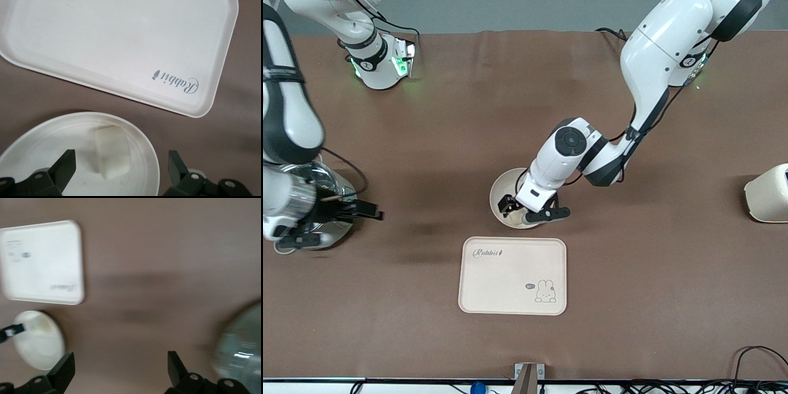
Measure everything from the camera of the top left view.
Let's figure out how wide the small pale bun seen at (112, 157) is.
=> 0.041m
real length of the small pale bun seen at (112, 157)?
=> 0.060m
